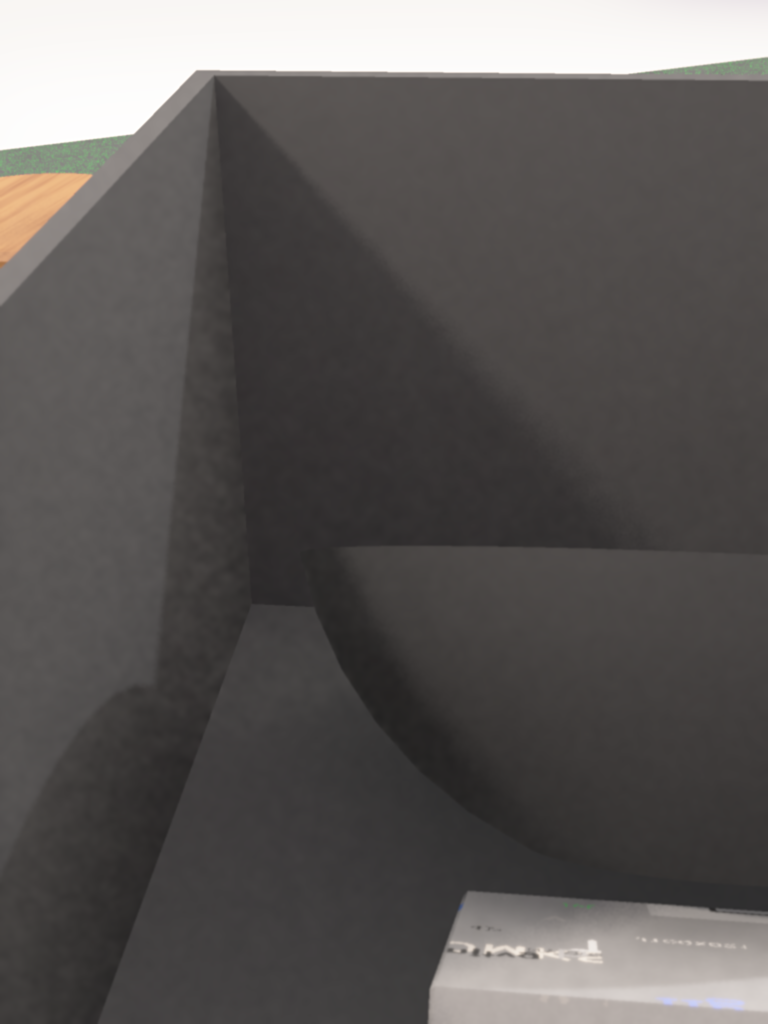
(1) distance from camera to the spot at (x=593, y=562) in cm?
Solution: 26.7cm
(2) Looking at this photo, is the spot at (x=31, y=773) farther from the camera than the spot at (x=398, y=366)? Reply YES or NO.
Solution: NO
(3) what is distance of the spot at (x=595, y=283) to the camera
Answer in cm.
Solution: 42.7cm
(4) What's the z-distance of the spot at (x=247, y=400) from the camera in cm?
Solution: 45.8cm
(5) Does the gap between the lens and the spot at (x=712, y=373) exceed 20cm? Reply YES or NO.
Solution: YES
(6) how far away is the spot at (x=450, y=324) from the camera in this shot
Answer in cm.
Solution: 43.8cm
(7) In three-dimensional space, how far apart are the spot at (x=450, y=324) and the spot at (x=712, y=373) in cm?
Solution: 7.5cm
